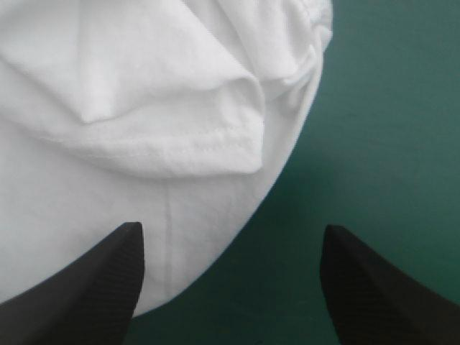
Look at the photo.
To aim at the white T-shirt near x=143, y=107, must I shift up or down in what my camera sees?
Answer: up
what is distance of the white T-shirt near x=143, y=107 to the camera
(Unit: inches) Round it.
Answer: 5
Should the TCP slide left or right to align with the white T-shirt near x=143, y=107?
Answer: left
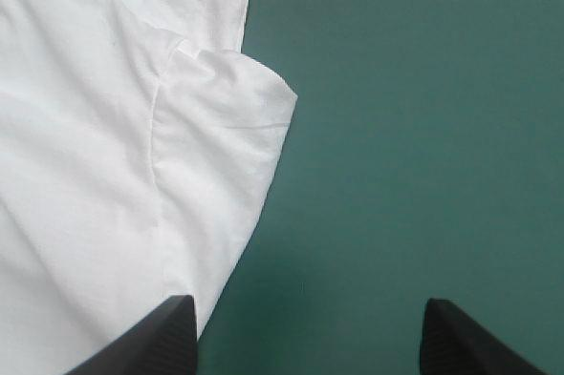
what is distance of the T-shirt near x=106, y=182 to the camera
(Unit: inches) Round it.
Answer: 11
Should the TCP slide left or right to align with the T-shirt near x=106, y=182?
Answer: left
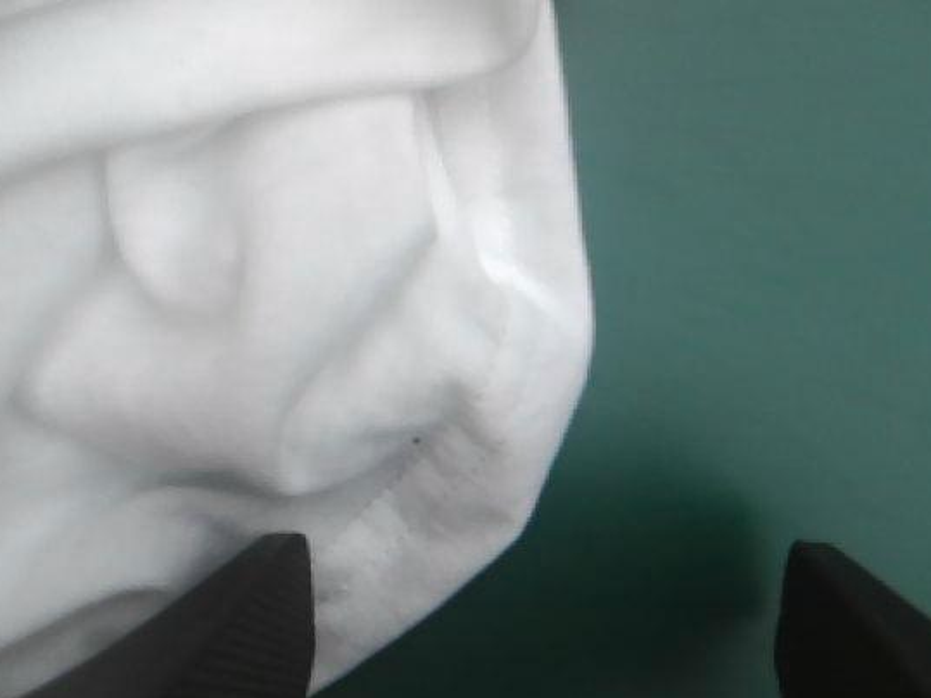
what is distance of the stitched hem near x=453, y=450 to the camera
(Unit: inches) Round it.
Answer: 5
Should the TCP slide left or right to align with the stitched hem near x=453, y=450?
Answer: left
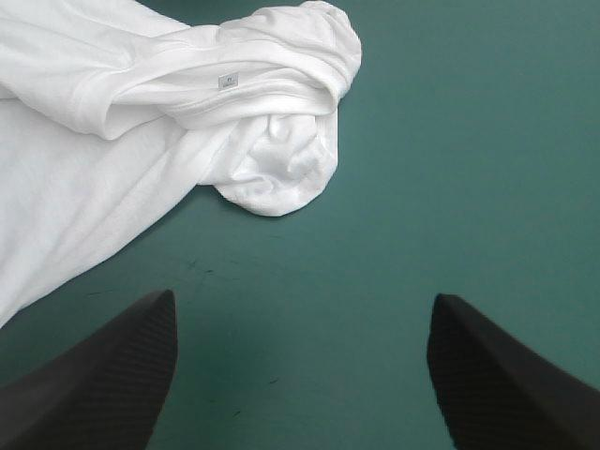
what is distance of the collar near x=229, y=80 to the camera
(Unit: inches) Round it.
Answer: 14
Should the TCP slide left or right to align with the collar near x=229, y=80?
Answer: left
